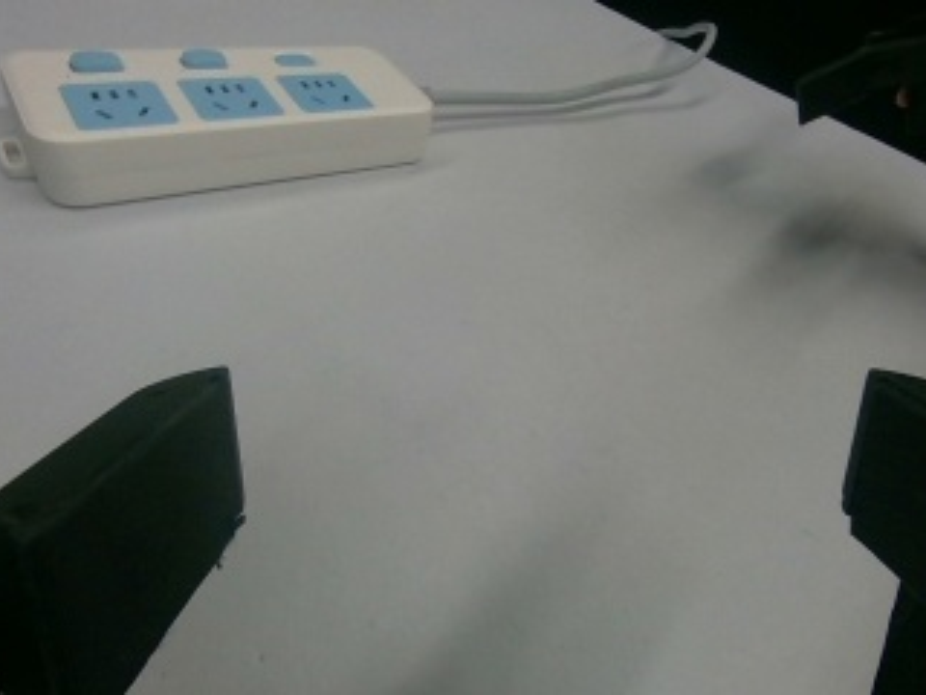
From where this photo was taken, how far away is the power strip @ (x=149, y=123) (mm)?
Depth: 232 mm.
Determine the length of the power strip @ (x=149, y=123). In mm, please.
It measures roughly 160 mm.
